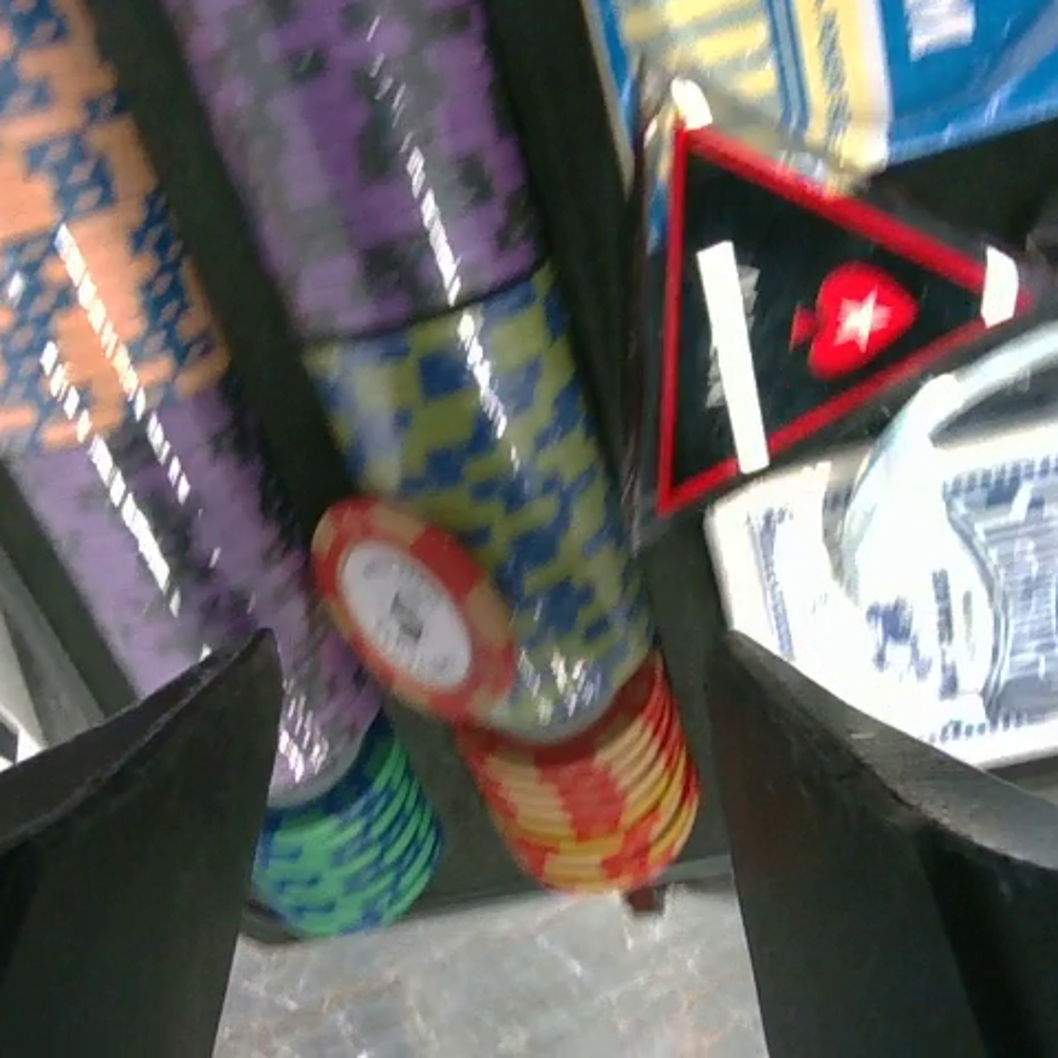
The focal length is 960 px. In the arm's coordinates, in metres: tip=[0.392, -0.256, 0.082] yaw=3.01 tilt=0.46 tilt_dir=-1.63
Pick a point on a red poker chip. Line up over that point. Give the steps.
Red poker chip: at (408, 594)
Where the gripper would land: (492, 651)
Gap right in the image ≈ -0.012 m
Gap up in the image ≈ 0.010 m
Image right, in the arm's axes = (cos(yaw), sin(yaw)) = (cos(3.01), sin(3.01)) = (-0.991, 0.131)
Image up, in the arm's axes = (-sin(yaw), cos(yaw)) = (-0.131, -0.991)
Move = gap right · image right + gap up · image up = -0.012 · (-0.991, 0.131) + 0.010 · (-0.131, -0.991) = (0.011, -0.011) m
Target = tip + move = (0.392, -0.256) + (0.011, -0.011) = (0.403, -0.267) m
Distance to move = √(0.011² + (-0.011)²) = 0.016 m
Lined up before moving (within 0.02 m)? 0.016 < 0.02, so yes
